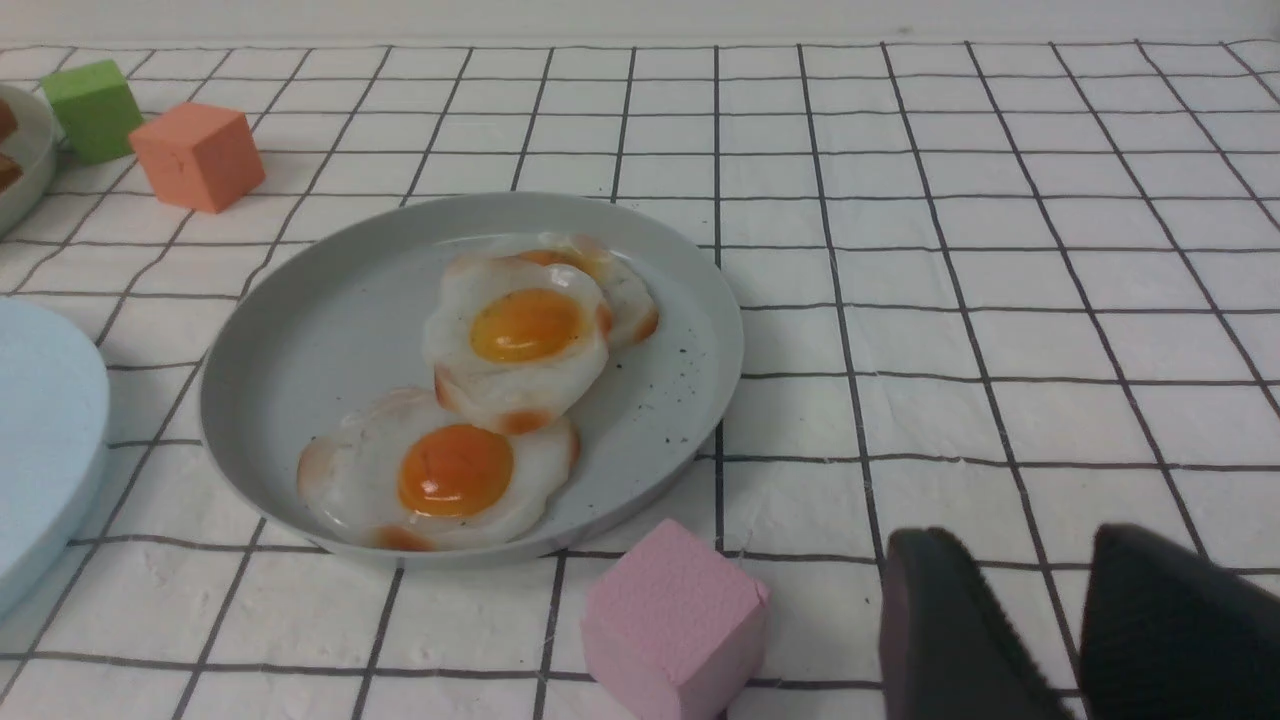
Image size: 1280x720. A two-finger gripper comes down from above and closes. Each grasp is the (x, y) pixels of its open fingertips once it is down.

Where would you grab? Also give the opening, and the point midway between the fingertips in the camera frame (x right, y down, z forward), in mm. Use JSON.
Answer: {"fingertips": [[394, 372], [629, 373]], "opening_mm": 85, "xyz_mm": [-54, -1, 327]}

